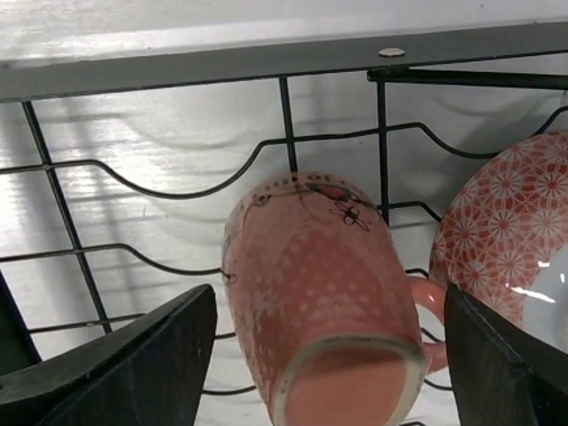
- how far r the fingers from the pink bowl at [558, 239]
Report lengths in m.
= 0.096
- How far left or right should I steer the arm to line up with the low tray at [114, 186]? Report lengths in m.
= left by 0.087
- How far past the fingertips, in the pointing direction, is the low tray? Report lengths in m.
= 0.063
